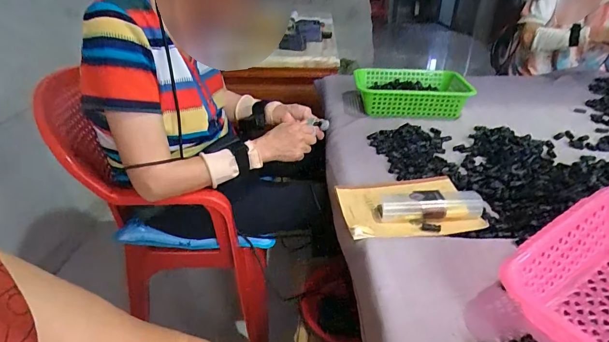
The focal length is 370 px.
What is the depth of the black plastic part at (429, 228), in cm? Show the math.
Edges: (421, 226), (441, 229)
Actual span ≈ 3.0 cm
Span in the image = √((441 − 421)² + (229 − 226)²) = 20 px
Distance from the camera = focal length × actual span / span in the image = 370 × 3.0 / 20 = 55.5 cm
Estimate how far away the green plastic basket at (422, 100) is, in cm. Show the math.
Edges: (356, 88), (476, 92)
Actual span ≈ 33.0 cm
Span in the image = √((476 − 356)² + (92 − 88)²) = 120 px
Distance from the camera = focal length × actual span / span in the image = 370 × 33.0 / 120 = 101.8 cm
